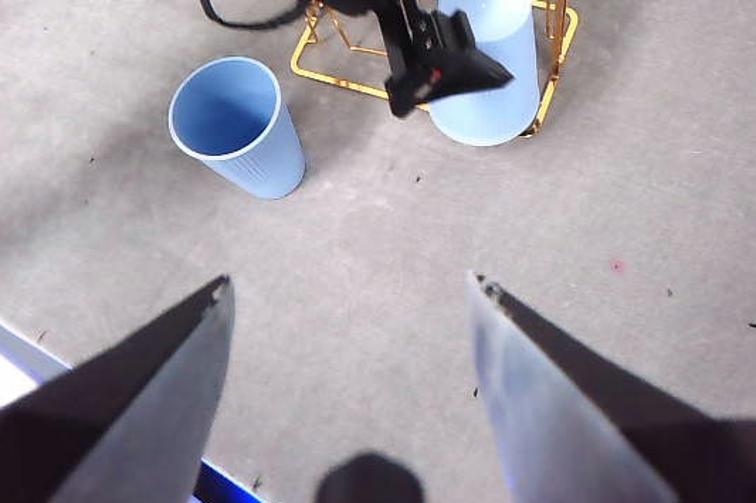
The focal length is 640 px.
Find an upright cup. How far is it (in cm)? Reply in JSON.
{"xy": [236, 125], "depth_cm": 51.9}
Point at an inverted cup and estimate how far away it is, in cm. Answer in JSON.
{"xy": [511, 104], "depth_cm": 42.9}
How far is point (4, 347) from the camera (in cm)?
52.2
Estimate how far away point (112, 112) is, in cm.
60.1
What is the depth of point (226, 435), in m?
0.46
